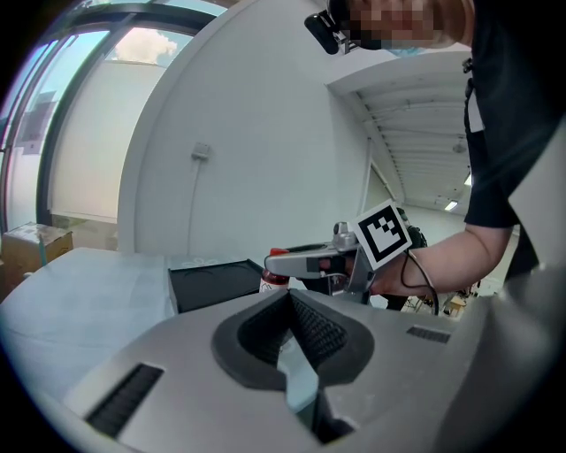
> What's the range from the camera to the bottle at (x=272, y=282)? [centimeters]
19.3
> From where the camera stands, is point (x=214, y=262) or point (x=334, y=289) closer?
point (x=334, y=289)
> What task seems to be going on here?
A person seems to be using hand-held grippers to handle a small red-topped container near a black tray.
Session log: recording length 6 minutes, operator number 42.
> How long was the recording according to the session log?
The recording was 6 minutes long.
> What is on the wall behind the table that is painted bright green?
The wall behind the table is white, not bright green, and has a small white fitting with a cable on it.
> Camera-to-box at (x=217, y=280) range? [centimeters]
29.1
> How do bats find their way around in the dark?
Many bats use echolocation, making high-pitched sounds and listening for the echoes.
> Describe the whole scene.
A gripper fills the foreground over a pale table in a bright room with white walls and tall windows on the left. A person in dark clothing on the right holds another gripper with a square black-and-white marker, next to a small container with a red top. A black tray sits on the table, and a cardboard box is off to the left.
